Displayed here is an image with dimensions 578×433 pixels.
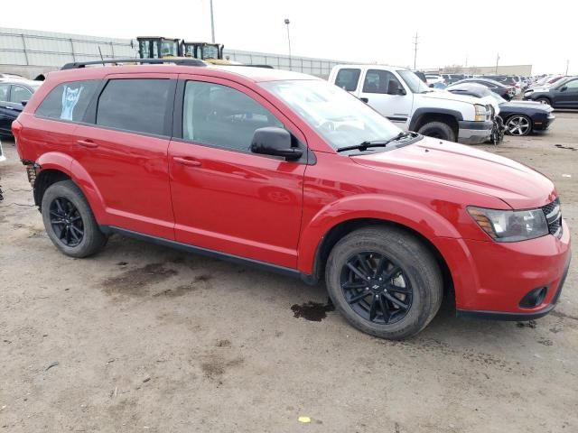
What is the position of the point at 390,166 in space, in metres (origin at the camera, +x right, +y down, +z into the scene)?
(0.68, -0.33, 3.05)

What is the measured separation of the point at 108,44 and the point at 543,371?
39091 mm

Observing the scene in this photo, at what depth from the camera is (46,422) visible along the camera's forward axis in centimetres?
246

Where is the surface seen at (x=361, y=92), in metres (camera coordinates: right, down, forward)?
(1.61, -2.76, 10.16)

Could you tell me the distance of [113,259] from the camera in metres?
4.63

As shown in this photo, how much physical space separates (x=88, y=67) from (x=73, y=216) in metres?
1.53

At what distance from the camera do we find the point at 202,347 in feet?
10.3

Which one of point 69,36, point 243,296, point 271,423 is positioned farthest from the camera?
point 69,36

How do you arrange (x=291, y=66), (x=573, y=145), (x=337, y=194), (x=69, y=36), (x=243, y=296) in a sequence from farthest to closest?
(x=291, y=66) → (x=69, y=36) → (x=573, y=145) → (x=243, y=296) → (x=337, y=194)

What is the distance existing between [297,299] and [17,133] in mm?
3288

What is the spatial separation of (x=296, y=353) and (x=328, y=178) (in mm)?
1199

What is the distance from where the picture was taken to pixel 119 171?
3980mm

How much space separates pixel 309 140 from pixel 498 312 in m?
1.67

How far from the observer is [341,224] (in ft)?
10.5

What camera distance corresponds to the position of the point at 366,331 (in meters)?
3.24

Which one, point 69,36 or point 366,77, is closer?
point 366,77

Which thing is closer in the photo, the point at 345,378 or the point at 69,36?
the point at 345,378

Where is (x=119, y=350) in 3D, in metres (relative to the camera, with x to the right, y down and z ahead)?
(-1.15, 0.91, 3.10)

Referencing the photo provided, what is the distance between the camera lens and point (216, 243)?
12.1 feet

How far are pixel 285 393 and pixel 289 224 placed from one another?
1.16 metres

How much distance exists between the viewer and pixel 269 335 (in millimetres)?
3295

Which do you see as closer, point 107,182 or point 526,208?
point 526,208

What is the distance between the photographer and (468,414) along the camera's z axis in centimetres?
252
